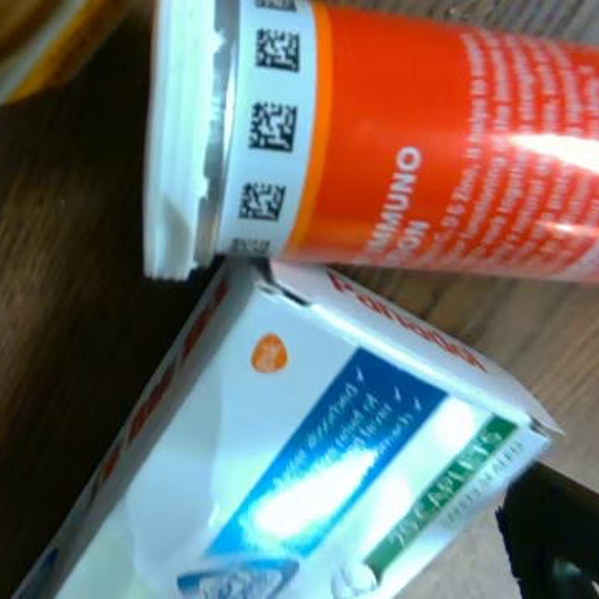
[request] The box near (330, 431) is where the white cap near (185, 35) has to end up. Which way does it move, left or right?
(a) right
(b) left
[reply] a
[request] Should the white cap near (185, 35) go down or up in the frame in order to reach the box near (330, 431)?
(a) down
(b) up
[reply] a
